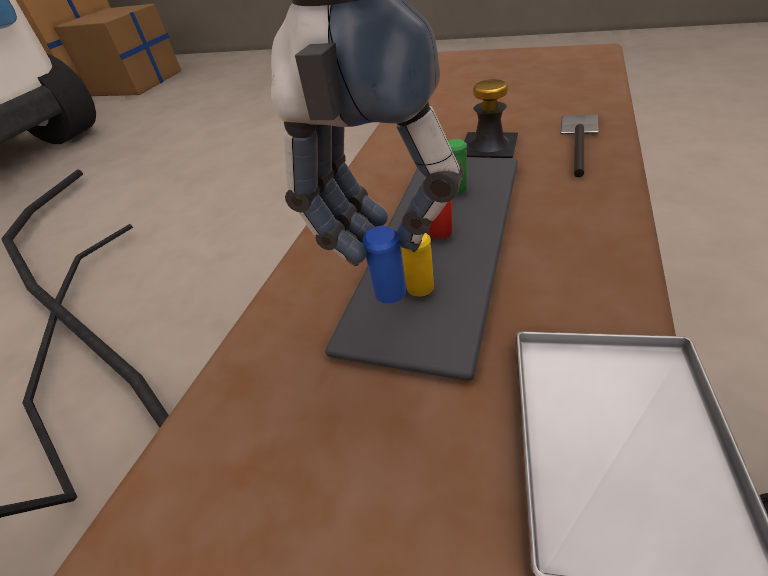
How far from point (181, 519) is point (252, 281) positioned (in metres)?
1.535

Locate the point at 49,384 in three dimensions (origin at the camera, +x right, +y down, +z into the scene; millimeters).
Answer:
(-1114, 321, 1519)

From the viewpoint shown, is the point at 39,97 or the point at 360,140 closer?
the point at 360,140

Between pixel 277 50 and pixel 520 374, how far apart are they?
271 mm

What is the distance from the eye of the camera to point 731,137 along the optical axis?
212.4cm

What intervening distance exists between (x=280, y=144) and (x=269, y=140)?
0.376 feet

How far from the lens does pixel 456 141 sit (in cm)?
51.8

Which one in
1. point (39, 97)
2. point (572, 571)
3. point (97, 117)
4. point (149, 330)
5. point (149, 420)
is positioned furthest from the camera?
point (97, 117)

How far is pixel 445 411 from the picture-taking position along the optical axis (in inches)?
13.62

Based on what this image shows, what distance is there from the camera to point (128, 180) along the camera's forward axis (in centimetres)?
262.6

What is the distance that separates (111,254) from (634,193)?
2.165m

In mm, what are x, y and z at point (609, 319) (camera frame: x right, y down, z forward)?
(194, 27, 391)

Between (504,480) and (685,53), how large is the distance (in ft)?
12.014

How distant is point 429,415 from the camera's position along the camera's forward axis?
0.345 metres

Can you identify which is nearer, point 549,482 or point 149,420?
point 549,482

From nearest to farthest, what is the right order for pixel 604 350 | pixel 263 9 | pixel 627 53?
pixel 604 350, pixel 627 53, pixel 263 9

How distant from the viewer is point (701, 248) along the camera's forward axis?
5.248 feet

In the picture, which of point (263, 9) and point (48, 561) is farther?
point (263, 9)

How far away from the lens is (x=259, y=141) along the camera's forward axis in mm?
2800

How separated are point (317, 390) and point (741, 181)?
2.182 metres

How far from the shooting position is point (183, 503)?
0.319 m

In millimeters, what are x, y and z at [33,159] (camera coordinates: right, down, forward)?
(-2356, -864, 3066)

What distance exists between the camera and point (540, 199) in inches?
21.19
